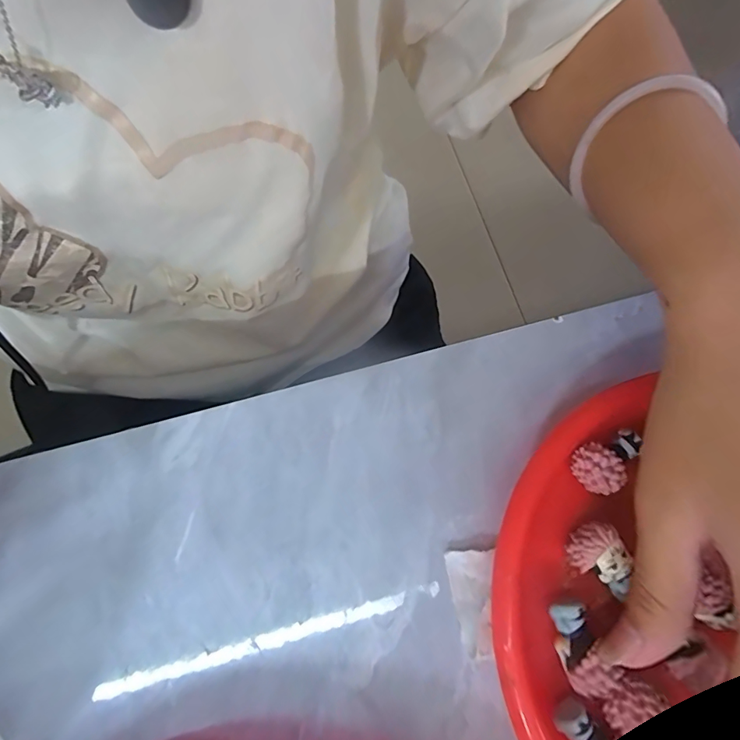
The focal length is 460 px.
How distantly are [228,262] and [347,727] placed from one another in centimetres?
20.9

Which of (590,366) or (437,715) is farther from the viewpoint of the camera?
(590,366)

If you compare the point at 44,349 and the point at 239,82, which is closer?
the point at 239,82

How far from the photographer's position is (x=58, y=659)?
0.563 feet

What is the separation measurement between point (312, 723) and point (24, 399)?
0.383 meters

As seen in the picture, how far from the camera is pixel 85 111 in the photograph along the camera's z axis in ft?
0.534

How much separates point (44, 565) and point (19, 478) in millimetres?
37

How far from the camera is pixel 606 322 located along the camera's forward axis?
216 mm

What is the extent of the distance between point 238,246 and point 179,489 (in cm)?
11.7

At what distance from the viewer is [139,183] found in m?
0.185

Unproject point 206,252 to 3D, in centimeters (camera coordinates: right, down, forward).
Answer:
(-8.2, -5.9, 23.1)

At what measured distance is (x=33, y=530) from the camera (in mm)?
185

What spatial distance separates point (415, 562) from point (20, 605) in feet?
0.498

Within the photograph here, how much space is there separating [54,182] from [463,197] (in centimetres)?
116.9

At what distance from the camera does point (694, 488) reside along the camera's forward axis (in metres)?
0.133

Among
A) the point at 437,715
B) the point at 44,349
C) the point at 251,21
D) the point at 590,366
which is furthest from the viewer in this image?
the point at 44,349

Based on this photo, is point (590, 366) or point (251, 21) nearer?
point (251, 21)

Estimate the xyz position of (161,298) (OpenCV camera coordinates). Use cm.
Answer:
(-12.4, -4.3, 27.6)

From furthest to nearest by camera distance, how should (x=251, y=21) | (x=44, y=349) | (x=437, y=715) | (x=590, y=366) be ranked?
(x=44, y=349) → (x=590, y=366) → (x=437, y=715) → (x=251, y=21)

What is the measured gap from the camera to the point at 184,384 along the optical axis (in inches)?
13.79

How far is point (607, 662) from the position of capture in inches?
6.02

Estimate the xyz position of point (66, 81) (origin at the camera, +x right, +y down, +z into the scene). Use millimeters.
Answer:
(-103, -98, 157)

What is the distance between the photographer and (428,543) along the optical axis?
18.6 centimetres
